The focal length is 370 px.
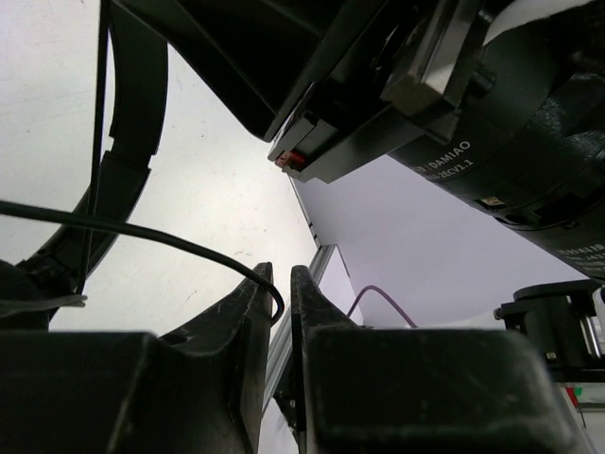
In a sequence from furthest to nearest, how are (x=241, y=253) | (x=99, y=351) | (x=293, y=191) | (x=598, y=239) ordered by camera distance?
(x=293, y=191) → (x=241, y=253) → (x=598, y=239) → (x=99, y=351)

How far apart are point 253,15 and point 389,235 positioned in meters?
0.715

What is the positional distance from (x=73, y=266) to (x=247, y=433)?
0.127 m

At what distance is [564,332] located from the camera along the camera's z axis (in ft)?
1.113

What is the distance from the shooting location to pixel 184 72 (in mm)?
474

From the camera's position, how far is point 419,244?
2.539 feet

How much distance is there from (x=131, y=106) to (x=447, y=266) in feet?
2.415

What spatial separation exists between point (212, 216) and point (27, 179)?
8.58 inches

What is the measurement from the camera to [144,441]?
39 mm

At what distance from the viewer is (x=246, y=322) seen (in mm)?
89

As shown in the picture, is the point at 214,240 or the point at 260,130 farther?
the point at 214,240

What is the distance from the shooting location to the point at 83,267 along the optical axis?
0.552 feet

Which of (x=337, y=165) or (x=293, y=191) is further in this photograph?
(x=293, y=191)

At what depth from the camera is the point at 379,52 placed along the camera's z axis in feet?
0.257

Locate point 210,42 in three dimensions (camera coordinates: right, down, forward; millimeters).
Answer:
(-29, -64, 126)

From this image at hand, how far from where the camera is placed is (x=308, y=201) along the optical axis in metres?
0.781

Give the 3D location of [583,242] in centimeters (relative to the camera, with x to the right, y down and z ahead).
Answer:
(8.8, 0.4, 11.2)
